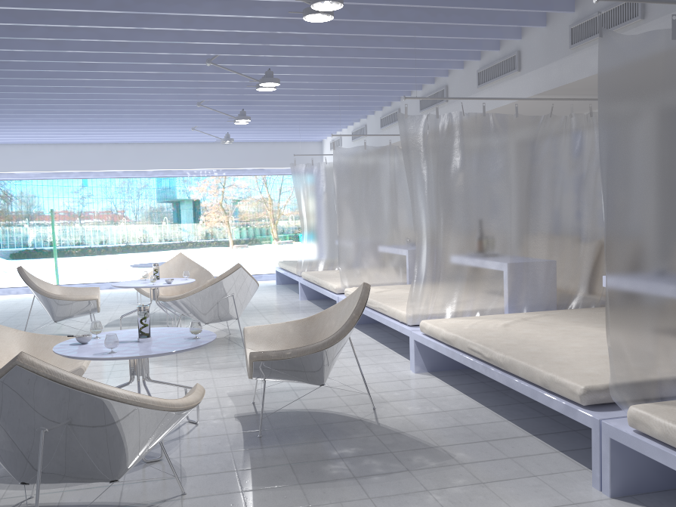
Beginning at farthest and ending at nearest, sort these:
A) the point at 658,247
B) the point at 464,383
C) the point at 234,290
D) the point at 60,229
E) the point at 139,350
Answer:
the point at 60,229, the point at 234,290, the point at 464,383, the point at 139,350, the point at 658,247

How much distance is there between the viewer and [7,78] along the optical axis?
5900mm

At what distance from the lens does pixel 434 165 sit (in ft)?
15.9

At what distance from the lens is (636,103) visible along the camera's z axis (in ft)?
8.75

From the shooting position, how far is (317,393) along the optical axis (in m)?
4.37

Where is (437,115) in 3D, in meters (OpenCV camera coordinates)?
(0.72, -1.00, 4.85)

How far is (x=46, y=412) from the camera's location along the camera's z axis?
2.21 meters

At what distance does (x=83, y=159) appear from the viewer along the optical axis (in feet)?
36.2

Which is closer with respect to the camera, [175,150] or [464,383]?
[464,383]

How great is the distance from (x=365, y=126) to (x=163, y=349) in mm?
6518

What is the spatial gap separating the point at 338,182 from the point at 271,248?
6.89 meters

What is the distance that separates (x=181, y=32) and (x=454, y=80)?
8.87 ft

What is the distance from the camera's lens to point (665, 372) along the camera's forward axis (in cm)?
278

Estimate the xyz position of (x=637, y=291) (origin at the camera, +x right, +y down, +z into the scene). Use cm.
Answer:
(122, 15, 275)

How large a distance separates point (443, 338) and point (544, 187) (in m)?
1.58

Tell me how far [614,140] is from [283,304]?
6.43 meters

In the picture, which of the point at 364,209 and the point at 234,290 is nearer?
the point at 234,290

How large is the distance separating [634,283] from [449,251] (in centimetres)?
222

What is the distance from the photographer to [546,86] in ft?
15.9

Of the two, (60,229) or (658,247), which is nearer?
(658,247)

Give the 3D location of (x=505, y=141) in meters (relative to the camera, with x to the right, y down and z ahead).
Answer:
(1.23, -0.82, 4.93)

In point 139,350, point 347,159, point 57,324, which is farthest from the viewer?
point 57,324

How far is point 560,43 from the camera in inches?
184
